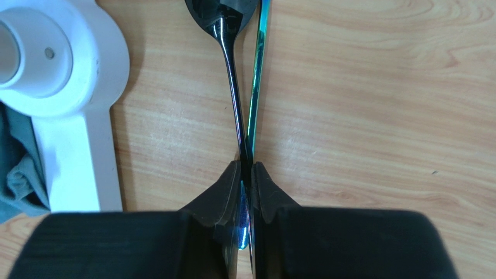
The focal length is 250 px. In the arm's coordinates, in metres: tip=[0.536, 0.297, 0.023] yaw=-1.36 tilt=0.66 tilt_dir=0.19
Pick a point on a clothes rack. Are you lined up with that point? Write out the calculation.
Clothes rack: at (64, 87)
Where the gripper would land, going straight down: (243, 166)
Offset right in the picture ≈ -0.079 m
Offset up in the picture ≈ 0.049 m
Picture right, in the arm's axes = (cos(yaw), sin(yaw)) = (cos(-1.36), sin(-1.36)) = (0.209, -0.978)
Picture up, in the arm's axes = (-sin(yaw), cos(yaw)) = (0.978, 0.209)
Move = offset right × picture right + offset up × picture up = -0.079 × (0.209, -0.978) + 0.049 × (0.978, 0.209) = (0.031, 0.088) m
New position = tip + move = (0.536, 0.297) + (0.031, 0.088) = (0.567, 0.385) m
Distance to move = √(0.031² + 0.088²) = 0.093 m
Lined up (within 0.02 m)? 0.093 ≥ 0.02, so no
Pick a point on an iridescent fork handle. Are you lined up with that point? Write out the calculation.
Iridescent fork handle: at (257, 64)
Where the gripper would land, going straight down: (243, 166)
Offset right in the picture ≈ 0.008 m
Offset up in the picture ≈ 0.059 m
Picture right, in the arm's axes = (cos(yaw), sin(yaw)) = (cos(-1.36), sin(-1.36)) = (0.209, -0.978)
Picture up, in the arm's axes = (-sin(yaw), cos(yaw)) = (0.978, 0.209)
Move = offset right × picture right + offset up × picture up = 0.008 × (0.209, -0.978) + 0.059 × (0.978, 0.209) = (0.059, 0.005) m
New position = tip + move = (0.536, 0.297) + (0.059, 0.005) = (0.595, 0.302) m
Distance to move = √(0.059² + 0.005²) = 0.059 m
Lined up (within 0.02 m)? 0.059 ≥ 0.02, so no
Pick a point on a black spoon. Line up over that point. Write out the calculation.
Black spoon: at (230, 58)
Where the gripper would land, going straight down: (243, 166)
Offset right in the picture ≈ -0.006 m
Offset up in the picture ≈ 0.062 m
Picture right, in the arm's axes = (cos(yaw), sin(yaw)) = (cos(-1.36), sin(-1.36)) = (0.209, -0.978)
Picture up, in the arm's axes = (-sin(yaw), cos(yaw)) = (0.978, 0.209)
Move = offset right × picture right + offset up × picture up = -0.006 × (0.209, -0.978) + 0.062 × (0.978, 0.209) = (0.059, 0.019) m
New position = tip + move = (0.536, 0.297) + (0.059, 0.019) = (0.595, 0.316) m
Distance to move = √(0.059² + 0.019²) = 0.062 m
Lined up already (within 0.02 m)? 0.062 ≥ 0.02, so no
